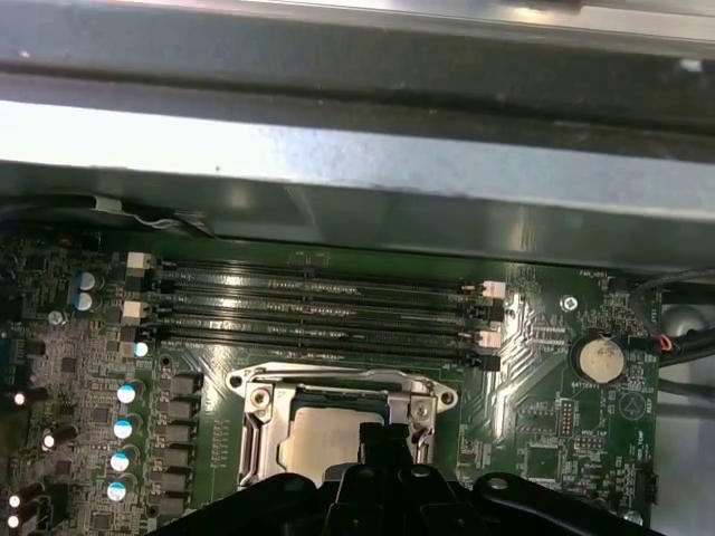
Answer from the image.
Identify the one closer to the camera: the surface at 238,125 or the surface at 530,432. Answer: the surface at 238,125
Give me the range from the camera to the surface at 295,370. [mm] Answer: 195 millimeters
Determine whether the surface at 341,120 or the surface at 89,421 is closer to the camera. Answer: the surface at 341,120
